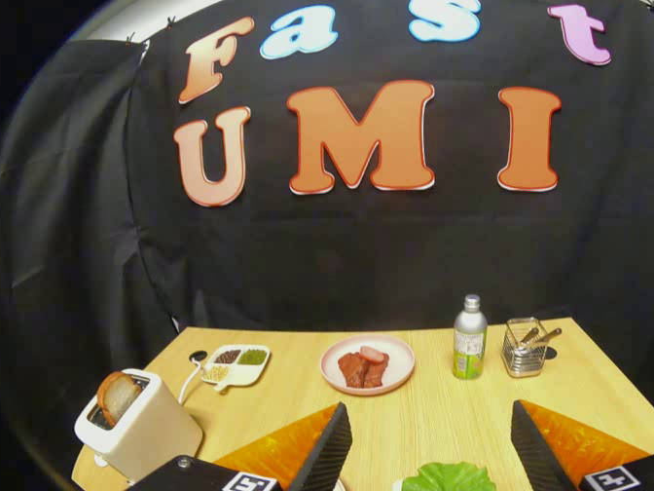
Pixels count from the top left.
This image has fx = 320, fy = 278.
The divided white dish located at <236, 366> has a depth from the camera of 27.7 in.
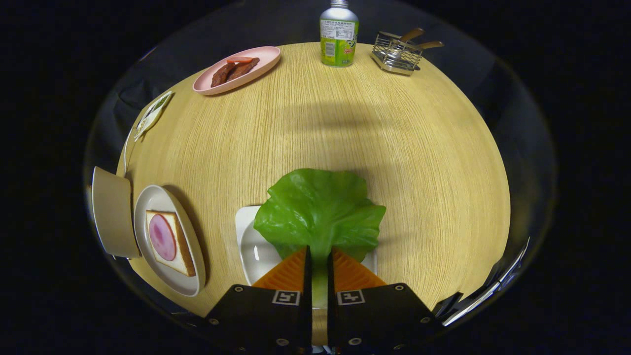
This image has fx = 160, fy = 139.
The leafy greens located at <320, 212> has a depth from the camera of 5.7 in.
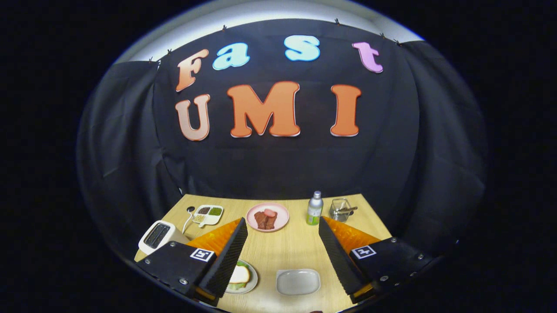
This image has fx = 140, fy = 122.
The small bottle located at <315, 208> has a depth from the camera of 21.1 in.
